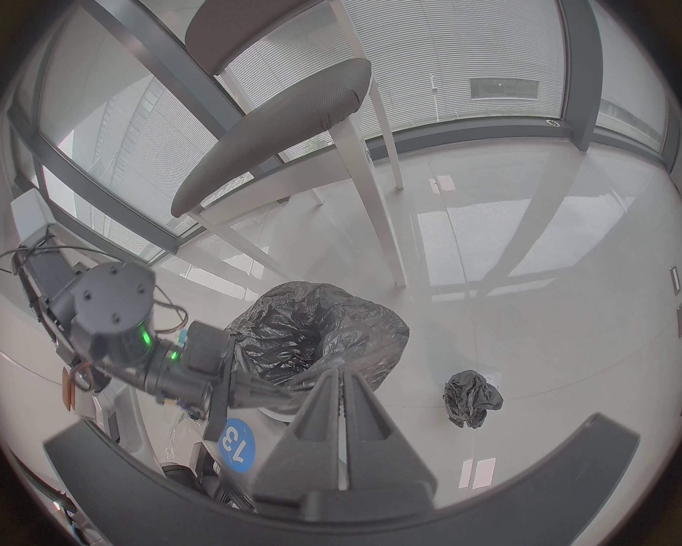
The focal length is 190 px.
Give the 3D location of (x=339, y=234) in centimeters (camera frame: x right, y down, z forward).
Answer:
(-0.6, -13.0, 62.8)

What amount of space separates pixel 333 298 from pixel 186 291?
1224 millimetres

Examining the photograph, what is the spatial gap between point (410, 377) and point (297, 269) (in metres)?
0.48

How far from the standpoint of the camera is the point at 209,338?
4.74 inches

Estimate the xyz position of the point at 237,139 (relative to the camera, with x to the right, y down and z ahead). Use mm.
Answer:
(-119, -155, 169)

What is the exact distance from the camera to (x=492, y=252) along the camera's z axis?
15.54 inches

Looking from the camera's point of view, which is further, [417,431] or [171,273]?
[171,273]

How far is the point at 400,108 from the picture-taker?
55.4 centimetres

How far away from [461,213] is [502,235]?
0.451 feet

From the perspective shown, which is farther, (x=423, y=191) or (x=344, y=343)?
(x=423, y=191)

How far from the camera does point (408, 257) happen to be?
0.49m

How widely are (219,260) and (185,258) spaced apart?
25.53 inches

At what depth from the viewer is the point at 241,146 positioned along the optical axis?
155mm

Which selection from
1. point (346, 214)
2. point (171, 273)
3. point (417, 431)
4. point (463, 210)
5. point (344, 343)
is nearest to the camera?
point (344, 343)

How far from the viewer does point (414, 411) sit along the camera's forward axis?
335 mm

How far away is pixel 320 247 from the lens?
63.7cm

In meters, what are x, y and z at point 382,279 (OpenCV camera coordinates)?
(0.110, 0.016, 0.490)

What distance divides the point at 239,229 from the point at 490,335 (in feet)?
3.88

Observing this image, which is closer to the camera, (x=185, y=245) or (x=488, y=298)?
(x=488, y=298)

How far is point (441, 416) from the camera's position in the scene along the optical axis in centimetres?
30.8

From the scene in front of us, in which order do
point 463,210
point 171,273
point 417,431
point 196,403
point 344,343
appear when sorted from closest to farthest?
point 196,403
point 344,343
point 417,431
point 463,210
point 171,273

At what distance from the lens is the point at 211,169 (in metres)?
0.18

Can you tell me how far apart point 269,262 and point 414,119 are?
77.3 centimetres
